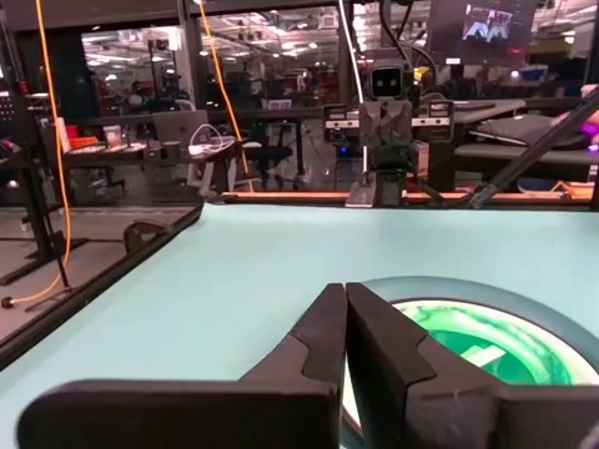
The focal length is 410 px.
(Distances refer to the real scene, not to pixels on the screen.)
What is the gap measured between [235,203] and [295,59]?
2.756 m

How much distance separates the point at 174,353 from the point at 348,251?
298mm

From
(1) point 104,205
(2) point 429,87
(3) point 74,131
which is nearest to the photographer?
(2) point 429,87

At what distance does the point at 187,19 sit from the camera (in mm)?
3311

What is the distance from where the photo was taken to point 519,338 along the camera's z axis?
33.5 cm

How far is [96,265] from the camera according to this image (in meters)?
2.754

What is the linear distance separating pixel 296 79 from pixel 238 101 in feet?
1.700

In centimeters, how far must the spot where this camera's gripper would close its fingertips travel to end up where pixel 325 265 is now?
45.9

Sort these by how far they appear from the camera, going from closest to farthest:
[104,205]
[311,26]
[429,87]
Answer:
1. [429,87]
2. [311,26]
3. [104,205]

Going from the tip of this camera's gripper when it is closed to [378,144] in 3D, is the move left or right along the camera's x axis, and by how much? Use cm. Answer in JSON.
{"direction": "right", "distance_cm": 9.8}

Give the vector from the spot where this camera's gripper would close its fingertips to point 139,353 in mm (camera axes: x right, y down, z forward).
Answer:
(-170, 107, 289)

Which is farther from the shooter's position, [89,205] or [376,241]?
[89,205]

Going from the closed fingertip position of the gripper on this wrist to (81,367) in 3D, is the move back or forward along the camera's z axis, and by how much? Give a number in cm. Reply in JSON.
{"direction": "forward", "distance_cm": 27.3}

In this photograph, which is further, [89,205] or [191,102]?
[89,205]

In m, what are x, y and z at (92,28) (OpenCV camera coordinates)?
(-1.757, -1.672, 3.443)

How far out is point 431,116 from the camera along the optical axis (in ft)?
1.832

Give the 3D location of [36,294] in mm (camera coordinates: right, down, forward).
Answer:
(-1624, 436, 2492)

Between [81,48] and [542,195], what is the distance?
387.8 centimetres

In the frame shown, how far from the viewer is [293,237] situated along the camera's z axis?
66.5cm

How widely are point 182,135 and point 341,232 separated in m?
2.008

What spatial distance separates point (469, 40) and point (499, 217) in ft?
1.955

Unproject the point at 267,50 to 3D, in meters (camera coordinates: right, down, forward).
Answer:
(-0.260, -1.422, 3.308)

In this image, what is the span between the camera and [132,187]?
3.946m

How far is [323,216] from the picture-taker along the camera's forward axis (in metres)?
0.754

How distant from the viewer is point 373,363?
0.076m

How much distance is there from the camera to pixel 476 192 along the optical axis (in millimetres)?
721
